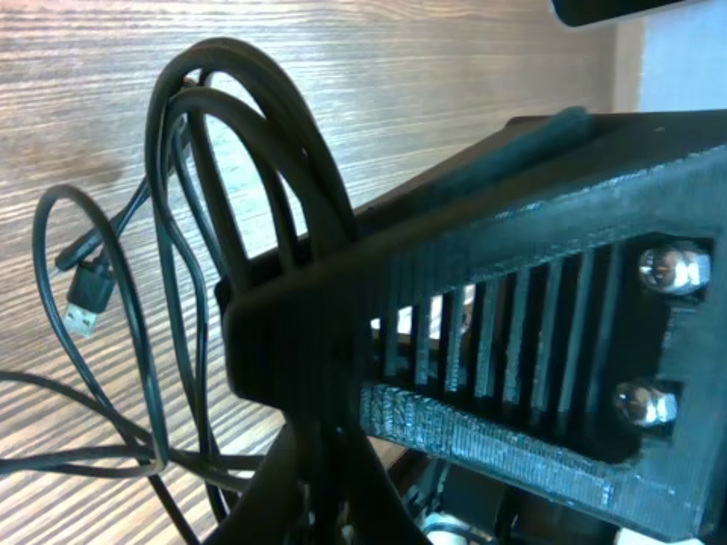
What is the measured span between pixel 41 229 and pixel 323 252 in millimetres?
165

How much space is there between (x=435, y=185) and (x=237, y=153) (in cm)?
19.6

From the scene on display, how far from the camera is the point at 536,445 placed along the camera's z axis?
3.11 inches

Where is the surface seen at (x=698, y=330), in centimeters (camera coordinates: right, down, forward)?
(4.8, 0.8, 7.4)

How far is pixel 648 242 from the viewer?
0.073 metres

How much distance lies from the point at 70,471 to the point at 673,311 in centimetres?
24.1

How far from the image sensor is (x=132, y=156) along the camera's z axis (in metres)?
0.217

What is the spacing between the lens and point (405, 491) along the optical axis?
1.296 ft

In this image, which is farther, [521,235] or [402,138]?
[402,138]

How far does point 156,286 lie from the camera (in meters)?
0.235

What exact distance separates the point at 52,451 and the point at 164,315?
0.253ft

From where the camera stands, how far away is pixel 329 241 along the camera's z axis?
82 mm

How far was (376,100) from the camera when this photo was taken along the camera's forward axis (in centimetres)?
34.0

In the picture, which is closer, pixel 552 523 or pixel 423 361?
pixel 423 361

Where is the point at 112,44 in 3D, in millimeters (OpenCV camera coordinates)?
(-109, -99, 204)

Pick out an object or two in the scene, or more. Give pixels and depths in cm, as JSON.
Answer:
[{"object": "small plug connector", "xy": [85, 292], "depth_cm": 19.5}]

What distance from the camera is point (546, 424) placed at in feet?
0.271
